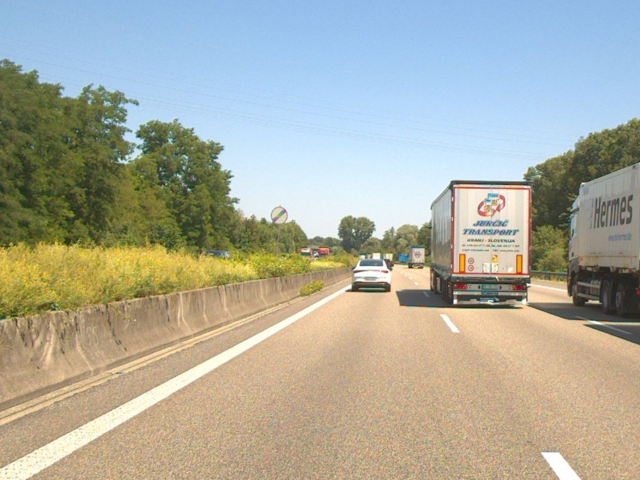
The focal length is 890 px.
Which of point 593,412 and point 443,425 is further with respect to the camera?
point 593,412

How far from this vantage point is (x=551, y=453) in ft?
22.5

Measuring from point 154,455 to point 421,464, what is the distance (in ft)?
6.80

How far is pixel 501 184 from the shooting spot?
26.8 metres

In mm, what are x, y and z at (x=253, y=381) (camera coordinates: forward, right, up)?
(11116, -818, -1683)

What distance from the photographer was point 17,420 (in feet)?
28.3

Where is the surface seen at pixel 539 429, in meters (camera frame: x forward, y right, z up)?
(8.02, 2.02, -1.66)

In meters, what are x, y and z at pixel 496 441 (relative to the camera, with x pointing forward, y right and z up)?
(7.46, 1.50, -1.65)

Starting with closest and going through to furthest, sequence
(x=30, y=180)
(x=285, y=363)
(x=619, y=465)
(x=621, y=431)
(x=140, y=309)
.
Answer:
(x=619, y=465)
(x=621, y=431)
(x=285, y=363)
(x=140, y=309)
(x=30, y=180)

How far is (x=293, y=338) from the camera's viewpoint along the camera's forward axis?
1718 cm

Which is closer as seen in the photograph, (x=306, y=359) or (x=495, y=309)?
(x=306, y=359)

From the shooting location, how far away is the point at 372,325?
20.5m

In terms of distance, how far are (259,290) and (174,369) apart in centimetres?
1362

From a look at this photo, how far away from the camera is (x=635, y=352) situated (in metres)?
14.5

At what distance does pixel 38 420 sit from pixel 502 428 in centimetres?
432

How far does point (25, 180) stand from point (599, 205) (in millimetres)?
55986

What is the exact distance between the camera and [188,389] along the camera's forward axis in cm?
1048

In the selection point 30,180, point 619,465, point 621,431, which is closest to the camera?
point 619,465

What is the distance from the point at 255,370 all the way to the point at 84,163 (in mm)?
61511

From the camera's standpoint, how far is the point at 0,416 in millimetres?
8791

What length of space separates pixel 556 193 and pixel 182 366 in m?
16.8

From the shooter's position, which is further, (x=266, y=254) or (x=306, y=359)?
(x=266, y=254)

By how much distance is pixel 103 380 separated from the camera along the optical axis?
37.8 ft
